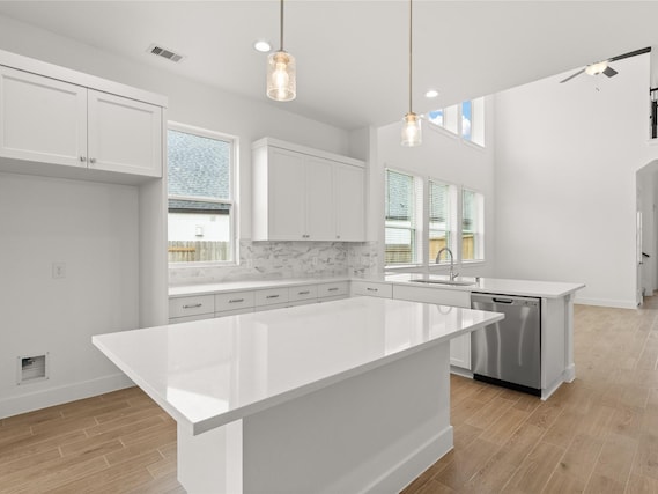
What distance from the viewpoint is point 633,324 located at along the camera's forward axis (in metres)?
5.47

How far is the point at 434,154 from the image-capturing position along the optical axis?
6.80 m

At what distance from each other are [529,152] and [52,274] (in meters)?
8.82

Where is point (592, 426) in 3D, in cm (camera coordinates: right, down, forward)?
(179, 122, 248)

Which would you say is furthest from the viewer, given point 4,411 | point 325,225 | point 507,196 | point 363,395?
point 507,196

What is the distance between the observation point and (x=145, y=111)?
3.06 m

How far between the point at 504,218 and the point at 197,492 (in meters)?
8.70

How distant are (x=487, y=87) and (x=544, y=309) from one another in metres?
2.38

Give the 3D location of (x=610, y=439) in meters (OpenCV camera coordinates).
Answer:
(1.79, 1.22, 2.31)

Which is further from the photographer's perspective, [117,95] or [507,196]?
[507,196]

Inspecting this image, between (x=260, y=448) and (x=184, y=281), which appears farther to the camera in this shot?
(x=184, y=281)

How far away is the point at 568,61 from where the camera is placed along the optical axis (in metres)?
3.27

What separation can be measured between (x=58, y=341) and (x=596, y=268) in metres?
8.59

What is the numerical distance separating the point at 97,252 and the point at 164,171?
927mm

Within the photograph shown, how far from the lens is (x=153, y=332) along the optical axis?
1701mm

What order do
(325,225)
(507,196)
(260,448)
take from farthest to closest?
(507,196)
(325,225)
(260,448)

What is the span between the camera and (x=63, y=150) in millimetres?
2685

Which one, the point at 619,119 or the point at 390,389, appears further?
the point at 619,119

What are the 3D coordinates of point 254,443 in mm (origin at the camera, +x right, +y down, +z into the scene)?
(-250, 670, 1289)

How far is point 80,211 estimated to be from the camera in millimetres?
3196

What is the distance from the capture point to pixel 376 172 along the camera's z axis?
17.3 feet

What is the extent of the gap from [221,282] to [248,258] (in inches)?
17.6

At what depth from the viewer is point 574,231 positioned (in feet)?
25.0
